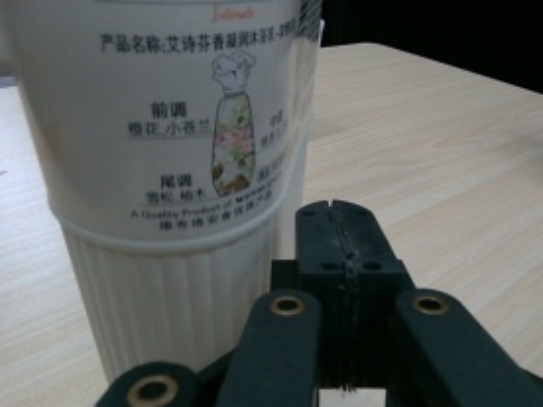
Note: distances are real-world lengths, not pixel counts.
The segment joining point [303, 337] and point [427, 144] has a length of 367 mm.
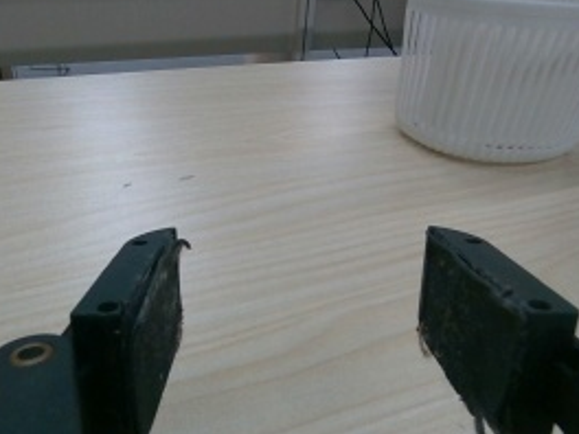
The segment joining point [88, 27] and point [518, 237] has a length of 1534 mm.
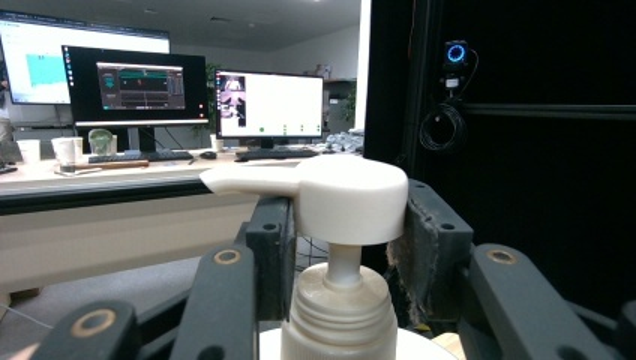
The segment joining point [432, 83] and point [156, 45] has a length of 4861 mm.
